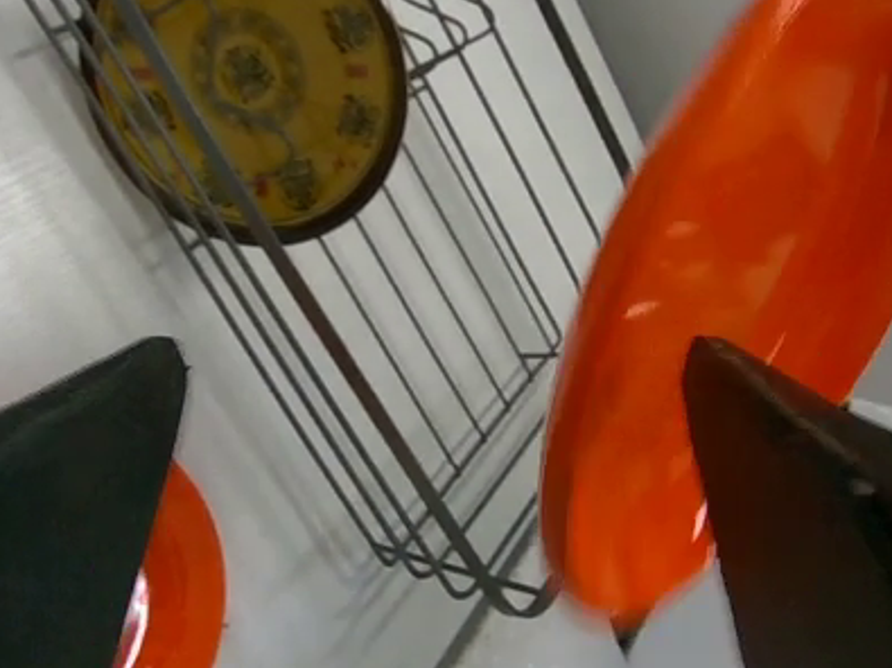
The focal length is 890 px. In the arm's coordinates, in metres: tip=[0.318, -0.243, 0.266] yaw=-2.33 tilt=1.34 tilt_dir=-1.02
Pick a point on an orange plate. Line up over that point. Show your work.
Orange plate: pixel (784, 204)
Going straight down, the gripper lands at: (427, 357)
Gap right in the picture ~ 0.074 m
Gap up in the picture ~ 0.040 m
Picture right, in the arm's axes = (cos(yaw), sin(yaw)) = (cos(-2.33), sin(-2.33)) = (-0.688, -0.725)
Picture up, in the arm's axes = (-sin(yaw), cos(yaw)) = (0.725, -0.688)
Move = gap right * picture right + gap up * picture up = 0.074 * (-0.688, -0.725) + 0.040 * (0.725, -0.688) = (-0.022, -0.081) m
New position = tip + move = (0.318, -0.243) + (-0.022, -0.081) = (0.296, -0.324) m
Distance to move = sqrt((-0.022)**2 + (-0.081)**2) = 0.084 m
Lined up before the move (within 0.02 m)? 0.084 >= 0.02, so no
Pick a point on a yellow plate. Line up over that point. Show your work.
Yellow plate: pixel (267, 16)
Going straight down, the gripper lands at: (427, 357)
Gap right in the picture ~ 0.069 m, after correcting for the viewing angle (in raw pixels, the point is left of the landing spot)
Gap up in the picture ~ 0.184 m
Picture right, in the arm's axes = (cos(yaw), sin(yaw)) = (cos(-2.33), sin(-2.33)) = (-0.688, -0.725)
Picture up, in the arm's axes = (-sin(yaw), cos(yaw)) = (0.725, -0.688)
Move = gap right * picture right + gap up * picture up = 0.069 * (-0.688, -0.725) + 0.184 * (0.725, -0.688) = (0.086, -0.177) m
New position = tip + move = (0.318, -0.243) + (0.086, -0.177) = (0.404, -0.420) m
Distance to move = sqrt(0.086**2 + (-0.177)**2) = 0.197 m
Lined up before the move (within 0.02 m)? 0.197 >= 0.02, so no
